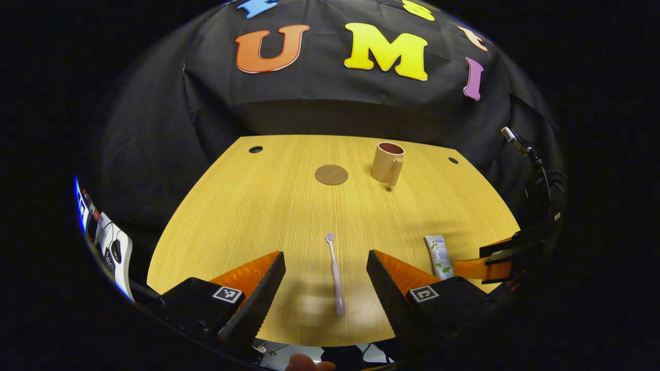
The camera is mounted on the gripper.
### Answer this for the image: the tube @ column 439, row 256 closer to the camera than the beige cup @ column 388, row 163? Return JSON.
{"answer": true}

### What depth does the camera see the round brown coaster @ column 331, row 174 at in cm? No need to be exact. Return JSON.
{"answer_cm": 39}

### quick q: the surface at column 381, row 208 farther from cam than the surface at column 296, row 236? Return JSON.
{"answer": true}

### What's the distance between the beige cup @ column 388, row 163 and the surface at column 270, row 262 in cm? No need to be exact. Return JSON.
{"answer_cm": 31}

### Find the depth of the pale pink toothbrush @ column 336, row 273. In cm, please. No need to be exact. Return JSON.
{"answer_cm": 21}

### the depth at the wooden desktop @ column 247, row 206 in cm? No need to be exact. Return JSON.
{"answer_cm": 30}

### distance from camera to the surface at column 399, row 90 in cm? No need to be exact. Return JSON.
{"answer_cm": 44}

### Do you think the surface at column 420, row 213 or the surface at column 351, row 153 is closer to the camera? Return JSON.
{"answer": "surface at column 420, row 213"}

